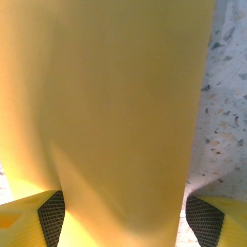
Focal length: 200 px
1. How far is it from the fingertips to the paper at (116,103)? I need it in cm. Roughly is fine.
5
